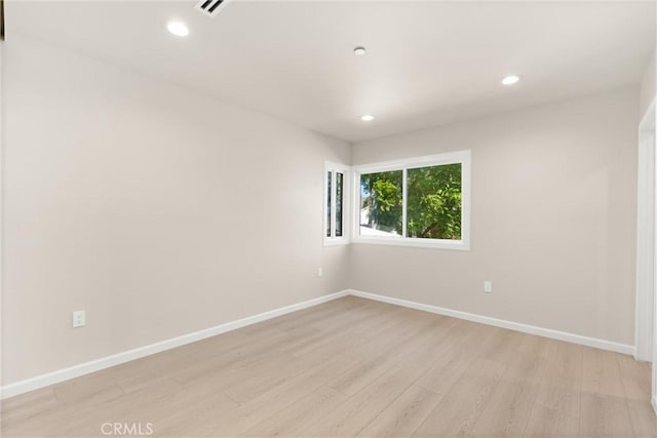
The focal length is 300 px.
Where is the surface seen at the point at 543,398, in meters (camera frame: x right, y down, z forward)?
(1.49, 1.25, 2.10)

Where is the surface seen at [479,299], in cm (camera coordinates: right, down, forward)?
(183, 97, 365)

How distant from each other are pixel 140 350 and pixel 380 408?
210 centimetres

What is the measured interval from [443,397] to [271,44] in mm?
2785

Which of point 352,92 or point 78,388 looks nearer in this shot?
point 78,388

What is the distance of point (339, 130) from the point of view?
4.32 meters

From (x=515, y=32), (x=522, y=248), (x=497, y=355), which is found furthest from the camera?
(x=522, y=248)

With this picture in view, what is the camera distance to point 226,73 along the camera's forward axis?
8.58ft

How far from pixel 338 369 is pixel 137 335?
177 centimetres

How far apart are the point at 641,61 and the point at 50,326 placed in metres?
4.93

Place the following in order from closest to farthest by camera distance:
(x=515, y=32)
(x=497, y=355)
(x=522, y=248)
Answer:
1. (x=515, y=32)
2. (x=497, y=355)
3. (x=522, y=248)

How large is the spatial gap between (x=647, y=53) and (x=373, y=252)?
11.3 feet

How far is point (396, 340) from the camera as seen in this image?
3105mm

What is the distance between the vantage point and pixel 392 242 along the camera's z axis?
4453 millimetres

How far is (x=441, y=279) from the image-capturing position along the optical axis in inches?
156

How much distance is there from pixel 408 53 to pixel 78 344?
3.37 meters

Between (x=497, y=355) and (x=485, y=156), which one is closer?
(x=497, y=355)

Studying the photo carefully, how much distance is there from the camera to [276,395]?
212cm

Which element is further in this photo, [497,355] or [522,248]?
[522,248]

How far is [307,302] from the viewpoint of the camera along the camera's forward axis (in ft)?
13.9

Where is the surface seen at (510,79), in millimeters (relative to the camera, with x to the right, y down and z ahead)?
(1612, -1235, 2672)

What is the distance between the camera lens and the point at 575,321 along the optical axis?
3051 millimetres

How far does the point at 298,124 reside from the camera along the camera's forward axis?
4.05 m
